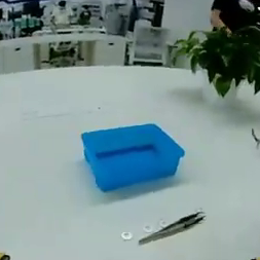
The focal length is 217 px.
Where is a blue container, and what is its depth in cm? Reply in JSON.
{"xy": [131, 156], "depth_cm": 42.1}
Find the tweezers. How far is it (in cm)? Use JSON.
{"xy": [172, 228], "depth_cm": 29.8}
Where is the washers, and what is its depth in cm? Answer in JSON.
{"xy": [146, 230], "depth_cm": 29.3}
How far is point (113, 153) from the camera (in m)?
0.423
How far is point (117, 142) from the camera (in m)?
0.430
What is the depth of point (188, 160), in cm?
43.2
